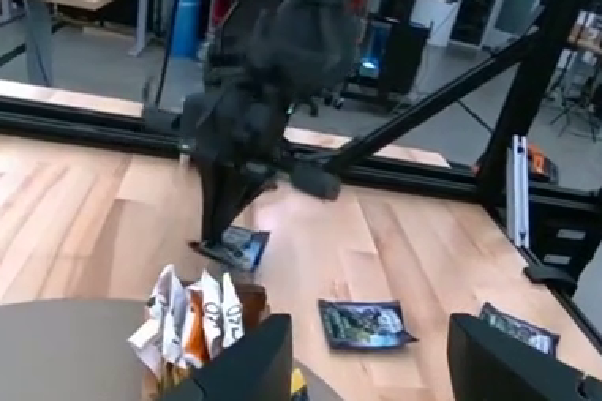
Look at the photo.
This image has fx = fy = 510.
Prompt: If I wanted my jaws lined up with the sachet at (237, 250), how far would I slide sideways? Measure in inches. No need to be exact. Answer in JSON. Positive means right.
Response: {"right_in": -4}

